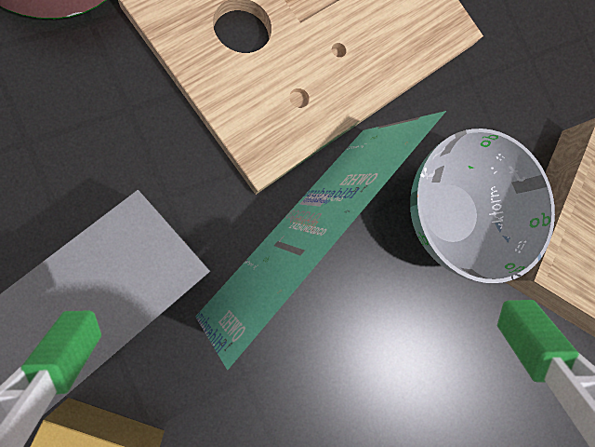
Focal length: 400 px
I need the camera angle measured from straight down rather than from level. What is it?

14°

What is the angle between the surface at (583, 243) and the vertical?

90°

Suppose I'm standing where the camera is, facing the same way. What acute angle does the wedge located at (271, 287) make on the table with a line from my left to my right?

49°

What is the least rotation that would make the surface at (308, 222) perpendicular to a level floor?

17°

